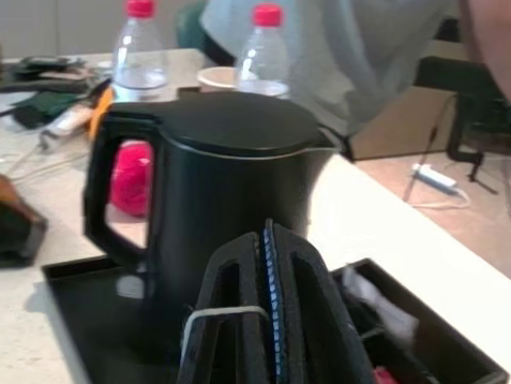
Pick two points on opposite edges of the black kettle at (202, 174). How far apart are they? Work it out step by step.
Physical size: about 20.2 cm
Opposite edges: (106, 252), (290, 103)
Size in the image = sqrt((290 - 106)^2 + (252 - 103)^2) = 237 px
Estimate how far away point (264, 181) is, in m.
0.492
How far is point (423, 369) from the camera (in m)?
0.437
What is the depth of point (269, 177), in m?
0.491
